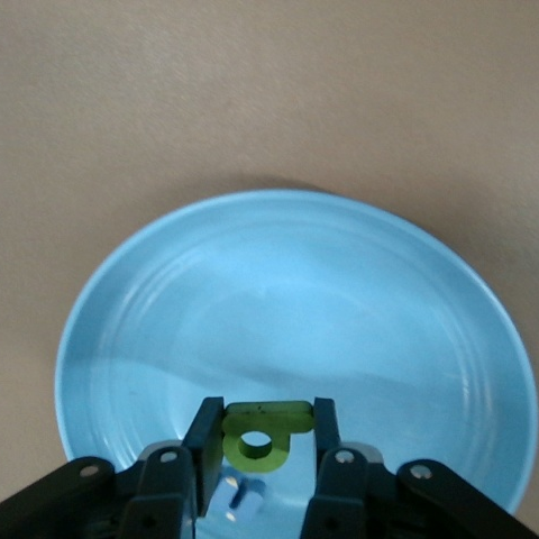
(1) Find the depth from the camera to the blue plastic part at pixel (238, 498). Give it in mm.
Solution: It's 212 millimeters away.
